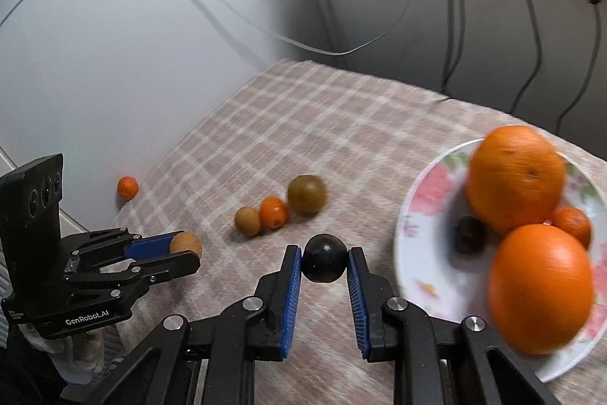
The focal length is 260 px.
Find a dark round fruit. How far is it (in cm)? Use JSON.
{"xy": [324, 256], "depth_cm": 11.5}
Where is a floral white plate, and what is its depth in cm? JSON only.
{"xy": [446, 283], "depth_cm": 14.3}
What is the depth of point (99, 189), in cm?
30.6
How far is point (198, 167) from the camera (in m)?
0.315
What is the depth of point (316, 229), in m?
0.212
